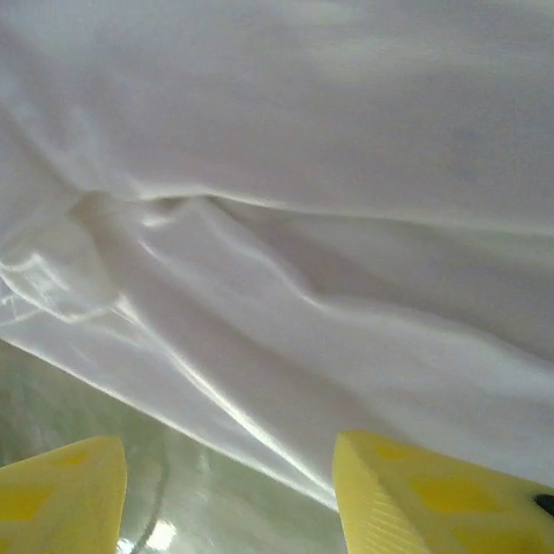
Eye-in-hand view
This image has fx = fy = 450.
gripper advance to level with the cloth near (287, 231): 57 millimetres.
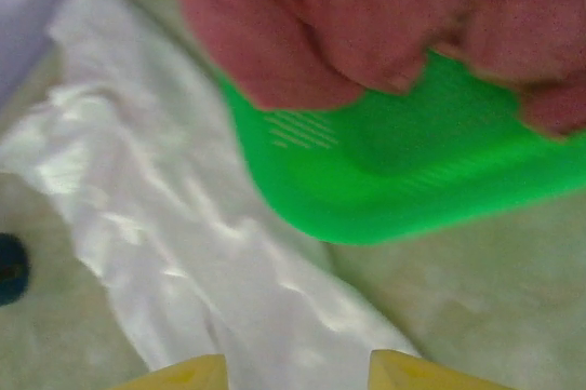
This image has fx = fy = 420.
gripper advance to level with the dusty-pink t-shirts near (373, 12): 228 millimetres.
